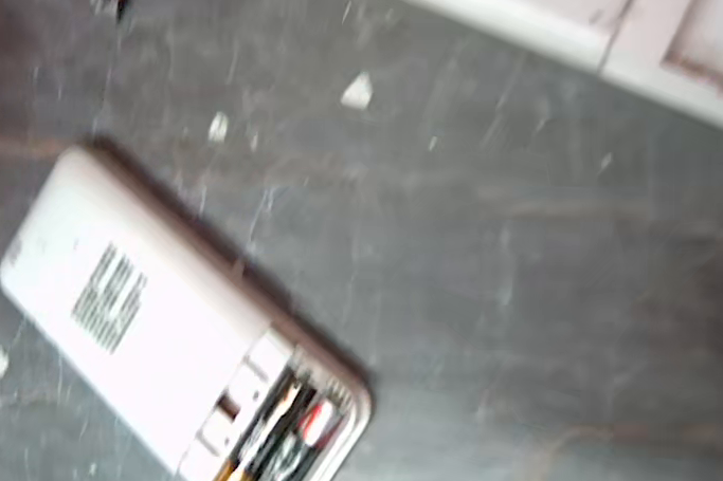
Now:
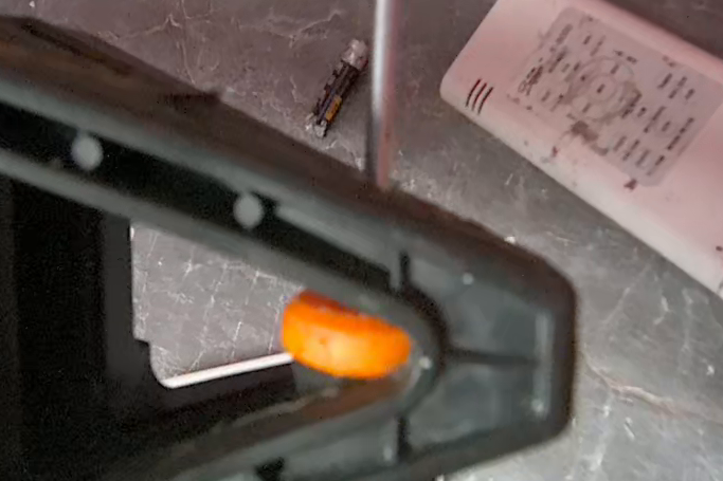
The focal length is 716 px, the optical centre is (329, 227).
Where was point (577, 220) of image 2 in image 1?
[432, 36]
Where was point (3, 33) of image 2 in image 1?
moved
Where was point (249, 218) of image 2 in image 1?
moved
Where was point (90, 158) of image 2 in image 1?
moved
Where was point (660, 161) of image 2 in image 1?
out of view
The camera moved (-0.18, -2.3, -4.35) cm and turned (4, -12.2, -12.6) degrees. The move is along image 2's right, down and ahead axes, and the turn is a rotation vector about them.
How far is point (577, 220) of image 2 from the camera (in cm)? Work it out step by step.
In image 1: (432, 36)
Lens distortion: small, but non-square pixels can throw off triangulation
Depth ≈ 24.3 cm
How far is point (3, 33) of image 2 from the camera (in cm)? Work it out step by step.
In image 1: it moved, so can't triangulate
Depth ≈ 7.0 cm
